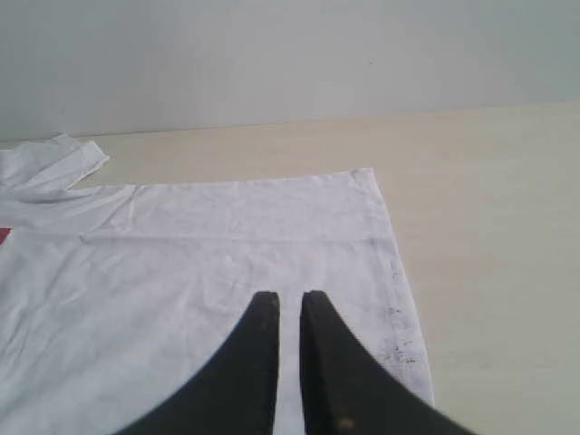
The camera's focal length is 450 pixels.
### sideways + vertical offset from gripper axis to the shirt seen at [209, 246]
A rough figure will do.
left by 0.08 m / down by 0.12 m

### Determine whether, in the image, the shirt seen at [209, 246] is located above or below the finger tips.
above

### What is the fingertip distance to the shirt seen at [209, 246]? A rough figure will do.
0.33 m

